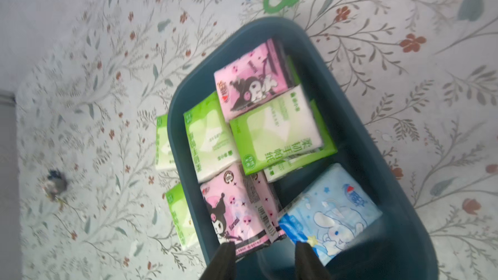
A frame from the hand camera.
shift to point the fingers at the dark teal plastic storage box at pixel 375,272 - right by 9.5 centimeters and down by 7.4 centimeters
gripper approach distance the dark teal plastic storage box at pixel 375,272 - 3.7 centimeters
